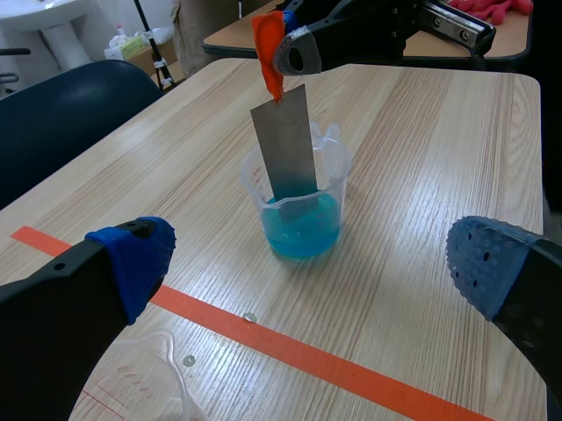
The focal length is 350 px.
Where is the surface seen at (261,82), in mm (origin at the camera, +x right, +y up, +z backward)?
(-41, 249, -630)

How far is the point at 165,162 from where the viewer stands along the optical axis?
18.81 inches

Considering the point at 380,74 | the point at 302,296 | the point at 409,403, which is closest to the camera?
the point at 409,403

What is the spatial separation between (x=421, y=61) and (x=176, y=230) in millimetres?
518

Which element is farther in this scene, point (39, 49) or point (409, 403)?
point (39, 49)

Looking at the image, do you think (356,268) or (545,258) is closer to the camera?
(545,258)

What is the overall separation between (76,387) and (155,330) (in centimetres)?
23.3

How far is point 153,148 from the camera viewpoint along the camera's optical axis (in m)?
0.510

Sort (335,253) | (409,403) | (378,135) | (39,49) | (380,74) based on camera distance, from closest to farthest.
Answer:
1. (409,403)
2. (335,253)
3. (378,135)
4. (380,74)
5. (39,49)

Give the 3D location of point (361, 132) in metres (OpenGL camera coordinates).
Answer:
(0.105, 0.115, -0.466)

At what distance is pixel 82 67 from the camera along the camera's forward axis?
1.966ft

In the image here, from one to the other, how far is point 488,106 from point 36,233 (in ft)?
1.985

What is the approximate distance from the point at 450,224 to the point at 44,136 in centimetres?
59.3

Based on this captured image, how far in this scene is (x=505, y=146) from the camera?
40.5cm

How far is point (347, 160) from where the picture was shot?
286 mm

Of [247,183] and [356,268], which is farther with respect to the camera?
[356,268]

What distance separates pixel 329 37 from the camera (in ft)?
0.668

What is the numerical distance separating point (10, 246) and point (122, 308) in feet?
1.341

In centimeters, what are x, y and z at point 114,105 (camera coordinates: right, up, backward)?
(-30.0, 19.9, -60.8)

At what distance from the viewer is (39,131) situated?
535mm

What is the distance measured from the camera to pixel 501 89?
499 mm

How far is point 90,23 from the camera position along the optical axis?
6.894 feet

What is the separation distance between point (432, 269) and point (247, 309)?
0.164m
